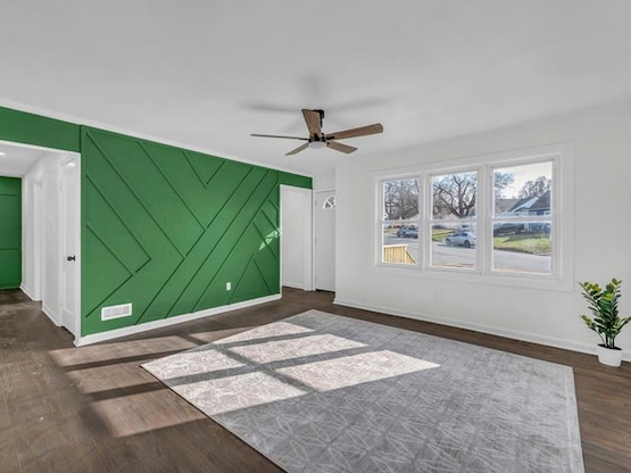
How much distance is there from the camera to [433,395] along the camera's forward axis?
8.07 feet

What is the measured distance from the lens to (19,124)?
3.11 meters

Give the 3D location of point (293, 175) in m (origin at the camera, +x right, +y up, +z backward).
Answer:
(-0.44, 1.24, -6.29)

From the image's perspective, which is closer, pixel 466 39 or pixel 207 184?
pixel 466 39

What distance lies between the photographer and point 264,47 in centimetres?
212

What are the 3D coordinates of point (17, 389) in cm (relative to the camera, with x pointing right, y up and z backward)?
(-243, -125, -253)

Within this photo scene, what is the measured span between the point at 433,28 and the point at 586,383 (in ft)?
10.1

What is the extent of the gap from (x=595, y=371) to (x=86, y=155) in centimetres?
569

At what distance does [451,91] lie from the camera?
9.18 feet

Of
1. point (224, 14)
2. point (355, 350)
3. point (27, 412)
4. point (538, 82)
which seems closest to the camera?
point (224, 14)

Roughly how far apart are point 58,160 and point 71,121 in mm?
1166

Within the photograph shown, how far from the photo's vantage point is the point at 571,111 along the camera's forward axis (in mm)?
3310

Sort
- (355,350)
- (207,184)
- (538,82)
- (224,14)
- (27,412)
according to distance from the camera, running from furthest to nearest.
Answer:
(207,184) → (355,350) → (538,82) → (27,412) → (224,14)

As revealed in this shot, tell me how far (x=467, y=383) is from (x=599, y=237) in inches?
86.2

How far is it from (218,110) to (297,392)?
281 centimetres

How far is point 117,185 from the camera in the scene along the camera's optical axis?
3.78 m

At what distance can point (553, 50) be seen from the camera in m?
2.17

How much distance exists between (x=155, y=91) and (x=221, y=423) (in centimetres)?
279

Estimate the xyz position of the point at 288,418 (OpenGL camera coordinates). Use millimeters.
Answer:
(-188, -1264, -2150)

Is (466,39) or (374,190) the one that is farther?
(374,190)

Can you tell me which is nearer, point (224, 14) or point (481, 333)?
point (224, 14)

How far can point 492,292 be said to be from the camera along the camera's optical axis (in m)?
3.94

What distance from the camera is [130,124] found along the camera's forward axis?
3.64m
